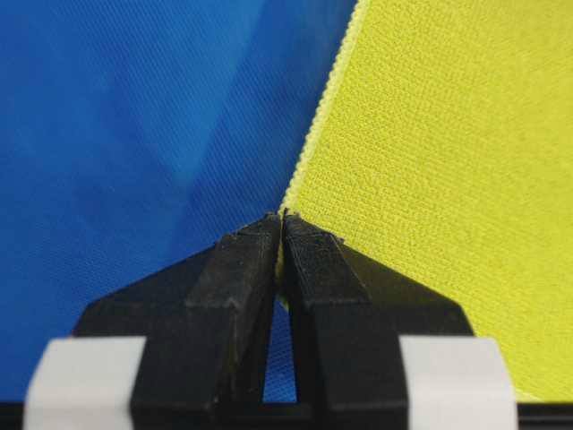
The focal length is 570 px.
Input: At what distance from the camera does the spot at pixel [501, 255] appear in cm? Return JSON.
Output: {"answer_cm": 16.6}
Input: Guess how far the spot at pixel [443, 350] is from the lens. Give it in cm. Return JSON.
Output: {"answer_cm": 7.1}
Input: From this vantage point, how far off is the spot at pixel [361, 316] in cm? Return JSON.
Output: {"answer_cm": 7.9}
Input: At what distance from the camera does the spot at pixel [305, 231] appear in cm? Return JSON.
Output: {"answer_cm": 13.2}
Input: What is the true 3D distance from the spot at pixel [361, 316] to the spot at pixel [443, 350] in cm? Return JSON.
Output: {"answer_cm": 1.3}
